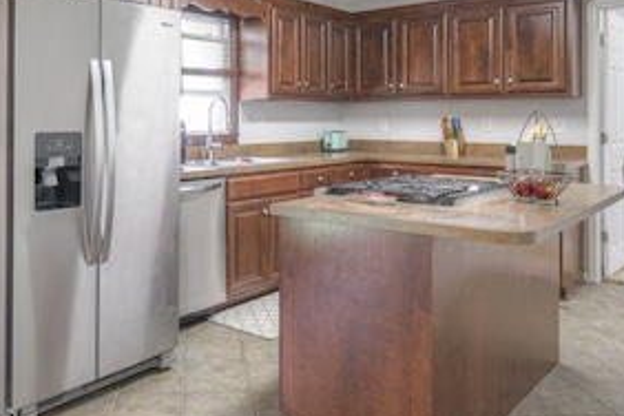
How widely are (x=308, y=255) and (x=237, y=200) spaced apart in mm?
1609

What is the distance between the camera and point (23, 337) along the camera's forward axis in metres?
2.49

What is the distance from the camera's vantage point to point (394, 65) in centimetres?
521

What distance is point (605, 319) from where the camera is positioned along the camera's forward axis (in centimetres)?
418

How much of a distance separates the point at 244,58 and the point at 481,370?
294 centimetres

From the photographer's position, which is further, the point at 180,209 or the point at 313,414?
the point at 180,209

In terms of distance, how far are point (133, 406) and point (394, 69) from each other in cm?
348

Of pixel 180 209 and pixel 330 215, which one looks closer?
pixel 330 215

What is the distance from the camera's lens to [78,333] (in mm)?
2707

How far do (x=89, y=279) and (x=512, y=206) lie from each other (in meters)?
1.76

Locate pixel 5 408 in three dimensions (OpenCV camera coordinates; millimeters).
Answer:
(-1238, 798, 2496)

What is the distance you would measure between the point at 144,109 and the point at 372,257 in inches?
52.3

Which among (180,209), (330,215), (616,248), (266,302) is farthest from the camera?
(616,248)

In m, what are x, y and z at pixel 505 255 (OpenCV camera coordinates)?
(0.76, 0.17, 2.73)

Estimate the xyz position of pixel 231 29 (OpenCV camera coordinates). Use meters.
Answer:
(-0.62, -1.36, 4.59)

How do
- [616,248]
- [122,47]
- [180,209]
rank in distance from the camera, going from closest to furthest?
[122,47]
[180,209]
[616,248]

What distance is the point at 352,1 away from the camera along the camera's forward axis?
563 cm

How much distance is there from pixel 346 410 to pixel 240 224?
1804 mm

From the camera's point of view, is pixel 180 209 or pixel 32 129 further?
pixel 180 209

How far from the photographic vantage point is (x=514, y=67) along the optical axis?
4.70m

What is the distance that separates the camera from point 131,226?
2888 millimetres

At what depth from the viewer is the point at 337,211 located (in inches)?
85.9

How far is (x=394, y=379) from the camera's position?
2.27m
